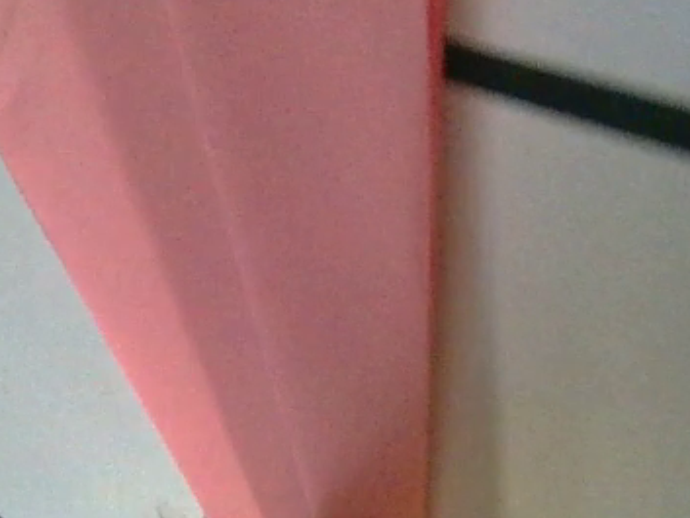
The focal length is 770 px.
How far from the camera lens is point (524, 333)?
75 mm

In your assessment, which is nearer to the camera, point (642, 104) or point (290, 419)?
point (642, 104)

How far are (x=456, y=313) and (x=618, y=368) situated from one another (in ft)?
0.053

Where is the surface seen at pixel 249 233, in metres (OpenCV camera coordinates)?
(-0.011, -0.003, 0.090)

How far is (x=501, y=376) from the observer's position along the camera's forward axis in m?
0.077

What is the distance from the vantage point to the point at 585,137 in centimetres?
6.9

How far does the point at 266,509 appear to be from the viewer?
0.095m

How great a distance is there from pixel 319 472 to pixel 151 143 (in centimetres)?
4.6

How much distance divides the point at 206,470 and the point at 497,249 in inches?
1.98

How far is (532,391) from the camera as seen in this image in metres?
0.075

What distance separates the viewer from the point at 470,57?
0.074m

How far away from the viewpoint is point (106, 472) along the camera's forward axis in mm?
116

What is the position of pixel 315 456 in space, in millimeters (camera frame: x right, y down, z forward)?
(-3, 23, 89)

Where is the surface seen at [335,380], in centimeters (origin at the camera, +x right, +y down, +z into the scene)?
(-0.1, 1.4, 8.6)

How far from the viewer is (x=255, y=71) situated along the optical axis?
0.282 feet

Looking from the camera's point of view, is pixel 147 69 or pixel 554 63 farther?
pixel 147 69

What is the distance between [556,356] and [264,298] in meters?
0.034

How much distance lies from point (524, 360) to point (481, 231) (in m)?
0.013

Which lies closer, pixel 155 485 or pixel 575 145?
pixel 575 145

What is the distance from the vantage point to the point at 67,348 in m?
0.117
